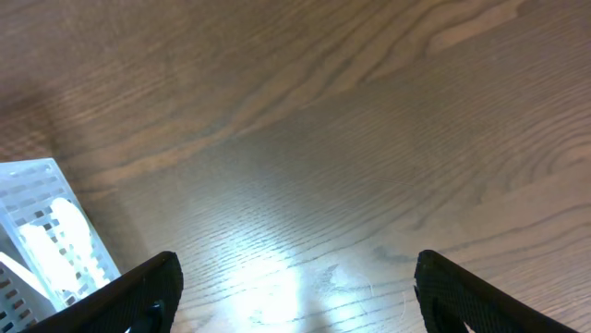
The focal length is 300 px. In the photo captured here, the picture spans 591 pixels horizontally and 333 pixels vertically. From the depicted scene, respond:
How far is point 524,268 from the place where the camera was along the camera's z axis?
36.0 cm

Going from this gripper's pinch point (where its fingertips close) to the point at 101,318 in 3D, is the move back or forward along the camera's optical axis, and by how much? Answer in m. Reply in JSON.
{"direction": "back", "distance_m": 0.036}

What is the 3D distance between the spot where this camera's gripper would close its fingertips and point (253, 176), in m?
0.240

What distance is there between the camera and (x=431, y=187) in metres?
0.338

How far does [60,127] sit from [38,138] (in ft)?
0.088

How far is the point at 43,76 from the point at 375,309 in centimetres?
44.8

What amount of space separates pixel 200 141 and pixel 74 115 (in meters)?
0.134

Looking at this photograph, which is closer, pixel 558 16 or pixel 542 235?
pixel 558 16

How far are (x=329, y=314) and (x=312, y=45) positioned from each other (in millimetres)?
309

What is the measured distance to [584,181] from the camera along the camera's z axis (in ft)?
1.125

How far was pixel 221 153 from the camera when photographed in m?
0.324

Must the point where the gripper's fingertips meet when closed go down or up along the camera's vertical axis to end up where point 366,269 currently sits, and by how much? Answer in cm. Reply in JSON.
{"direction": "down", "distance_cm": 8.9}

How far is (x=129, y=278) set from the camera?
0.237ft

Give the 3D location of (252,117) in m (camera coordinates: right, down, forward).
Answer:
(-0.043, -0.050, 0.319)

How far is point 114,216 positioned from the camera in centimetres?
33.2

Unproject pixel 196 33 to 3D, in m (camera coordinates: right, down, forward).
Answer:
(-0.098, -0.133, 0.302)

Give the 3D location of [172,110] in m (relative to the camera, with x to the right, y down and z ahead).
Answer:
(-0.127, -0.057, 0.314)

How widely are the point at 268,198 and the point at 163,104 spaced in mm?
149

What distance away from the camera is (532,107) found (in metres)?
0.327

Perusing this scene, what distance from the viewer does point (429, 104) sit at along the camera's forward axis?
0.322 m

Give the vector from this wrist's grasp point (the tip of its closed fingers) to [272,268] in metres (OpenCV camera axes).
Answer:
(-0.023, 0.086, 0.254)

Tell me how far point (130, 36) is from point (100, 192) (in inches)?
6.66

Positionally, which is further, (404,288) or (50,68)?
(404,288)

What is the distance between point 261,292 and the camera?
354 millimetres

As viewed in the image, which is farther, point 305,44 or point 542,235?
point 542,235
